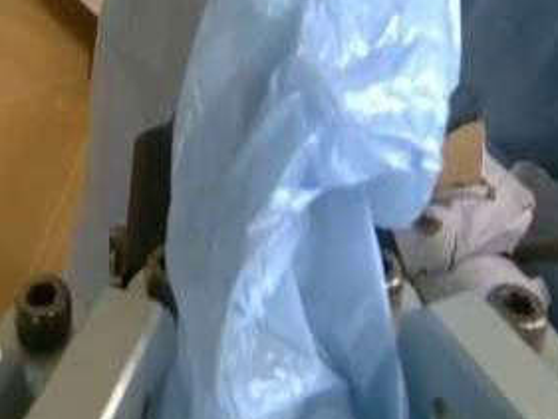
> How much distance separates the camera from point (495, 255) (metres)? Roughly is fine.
I'd estimate 0.24 metres.
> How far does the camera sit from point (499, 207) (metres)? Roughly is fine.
Roughly 0.23 metres.
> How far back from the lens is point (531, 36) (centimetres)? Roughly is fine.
23 centimetres from the camera.
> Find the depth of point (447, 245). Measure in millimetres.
It's about 229 millimetres away.
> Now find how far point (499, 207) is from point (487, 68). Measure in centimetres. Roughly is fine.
Roughly 4 centimetres in a straight line.
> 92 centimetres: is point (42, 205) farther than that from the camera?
no
